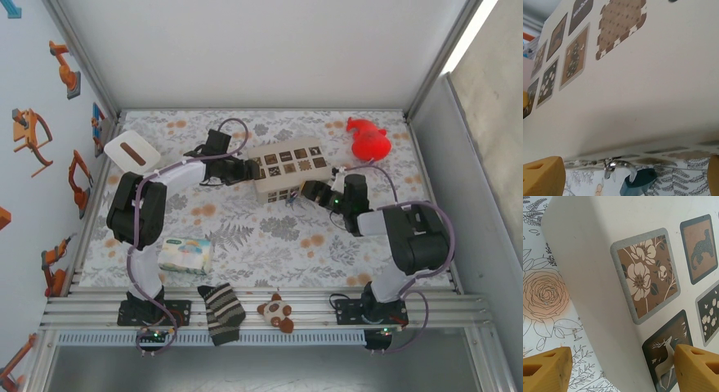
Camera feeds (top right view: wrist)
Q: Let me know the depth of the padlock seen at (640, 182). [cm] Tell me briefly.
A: Maybe 15.2 centimetres.
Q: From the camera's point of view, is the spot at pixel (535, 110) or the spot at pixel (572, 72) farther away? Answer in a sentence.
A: My answer is the spot at pixel (535, 110).
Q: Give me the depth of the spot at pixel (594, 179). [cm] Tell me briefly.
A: Somewhere near 23.1 centimetres.
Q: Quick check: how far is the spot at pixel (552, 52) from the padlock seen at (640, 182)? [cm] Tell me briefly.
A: Close to 13.6 centimetres.
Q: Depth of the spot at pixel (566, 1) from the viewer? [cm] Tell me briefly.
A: Looks like 20.2 centimetres.
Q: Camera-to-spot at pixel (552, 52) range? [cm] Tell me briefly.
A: Close to 19.0 centimetres.
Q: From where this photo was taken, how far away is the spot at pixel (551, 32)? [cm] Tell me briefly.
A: 21.6 centimetres, roughly.
